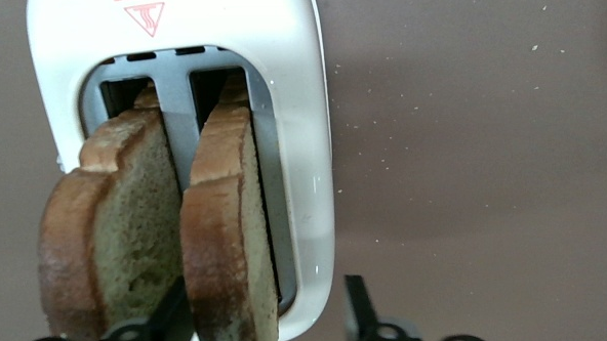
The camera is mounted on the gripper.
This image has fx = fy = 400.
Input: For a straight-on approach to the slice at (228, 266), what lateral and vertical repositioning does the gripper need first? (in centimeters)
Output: 1.0 cm to the left / 2.9 cm up.
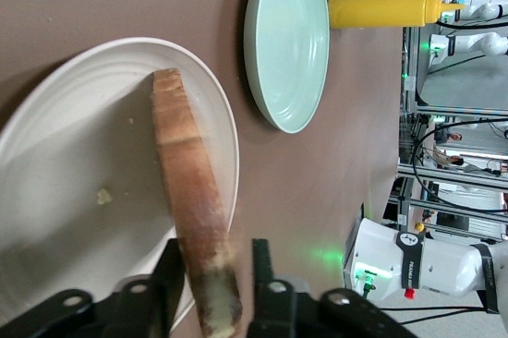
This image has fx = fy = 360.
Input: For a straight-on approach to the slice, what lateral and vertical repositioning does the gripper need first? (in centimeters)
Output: 1.2 cm to the left / 3.8 cm up.
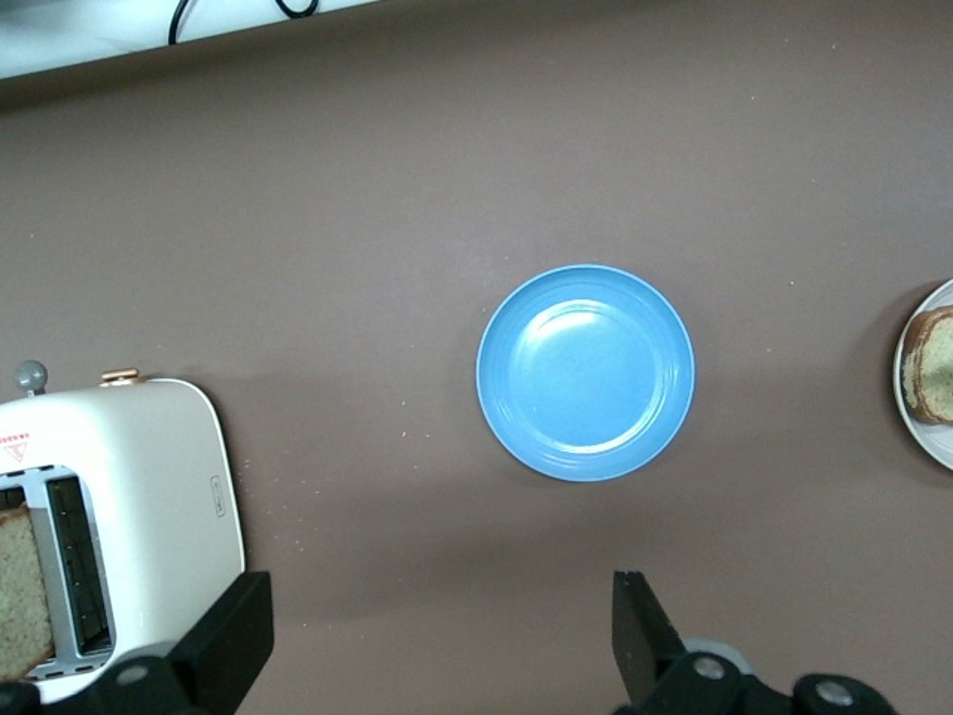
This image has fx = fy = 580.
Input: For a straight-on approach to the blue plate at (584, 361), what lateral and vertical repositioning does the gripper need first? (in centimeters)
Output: 10.6 cm to the right / 3.1 cm up.
